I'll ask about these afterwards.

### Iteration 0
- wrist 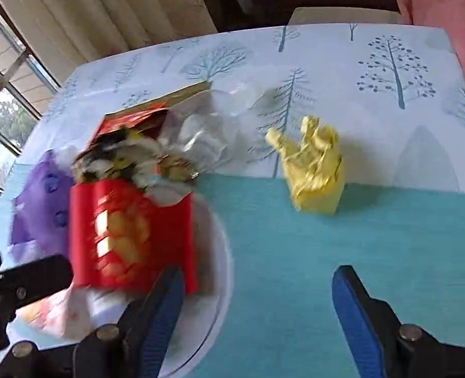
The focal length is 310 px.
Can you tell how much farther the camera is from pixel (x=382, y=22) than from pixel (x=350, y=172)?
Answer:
43.3 cm more distance.

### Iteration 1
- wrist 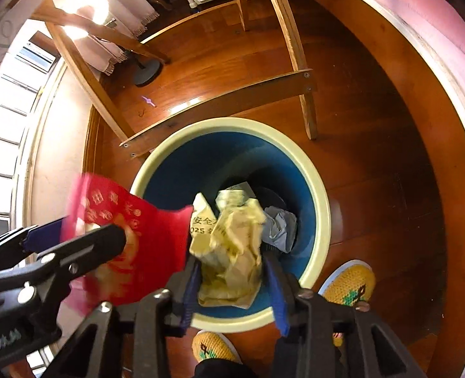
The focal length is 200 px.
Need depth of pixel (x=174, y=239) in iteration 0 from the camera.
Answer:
About 25.1 cm from the camera.
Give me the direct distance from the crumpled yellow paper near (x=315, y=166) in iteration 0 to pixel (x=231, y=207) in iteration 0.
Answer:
8.7 cm
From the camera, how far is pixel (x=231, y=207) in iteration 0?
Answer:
Estimated at 26.5 cm.
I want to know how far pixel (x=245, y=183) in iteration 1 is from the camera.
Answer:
It's roughly 38.4 cm from the lens.
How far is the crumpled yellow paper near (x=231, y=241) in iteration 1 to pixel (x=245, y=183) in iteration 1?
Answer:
Best guess: 28.8 cm.
